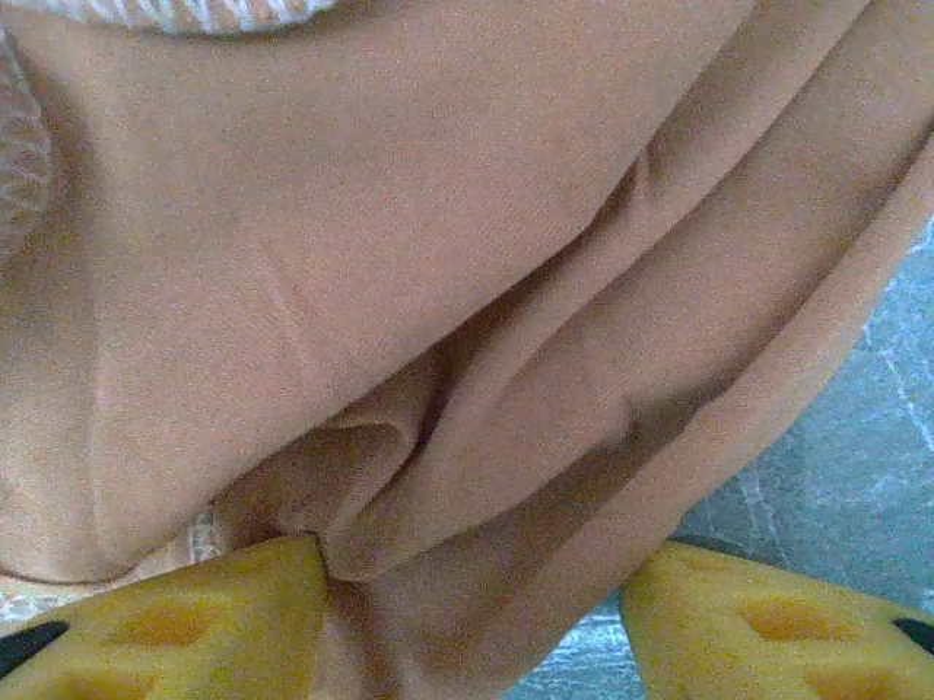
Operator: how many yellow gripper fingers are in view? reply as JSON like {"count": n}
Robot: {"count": 2}
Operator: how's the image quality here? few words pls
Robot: Grainy and a bit soft.
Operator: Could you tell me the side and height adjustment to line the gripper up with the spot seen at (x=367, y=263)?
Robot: The offset is 13 millimeters to the left and 51 millimeters up.
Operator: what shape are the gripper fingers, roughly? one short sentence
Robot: They are wedge-shaped, narrowing toward the tips, with cutouts in them.
